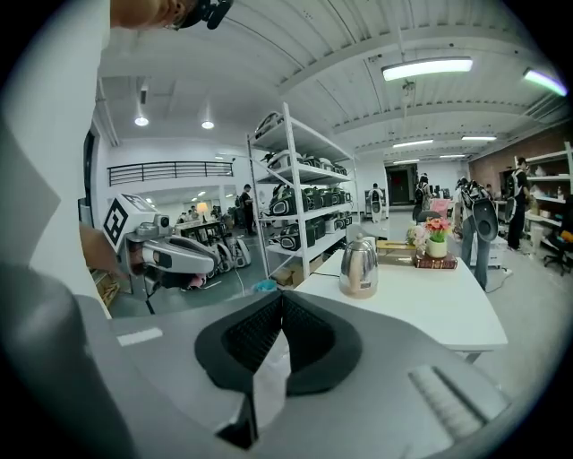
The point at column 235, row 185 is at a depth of 6.97 meters.
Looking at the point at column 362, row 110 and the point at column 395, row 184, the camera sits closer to the point at column 362, row 110.
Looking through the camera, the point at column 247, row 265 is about 2.03 meters away.
